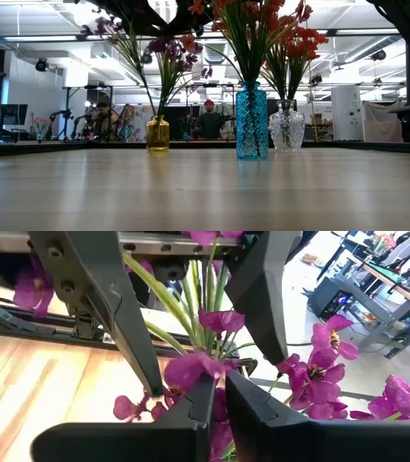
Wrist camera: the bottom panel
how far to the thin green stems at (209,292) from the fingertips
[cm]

6.5 cm

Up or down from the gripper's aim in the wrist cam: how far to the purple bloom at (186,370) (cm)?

up 0.7 cm

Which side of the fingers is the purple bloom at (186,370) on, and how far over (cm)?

left 1.9 cm

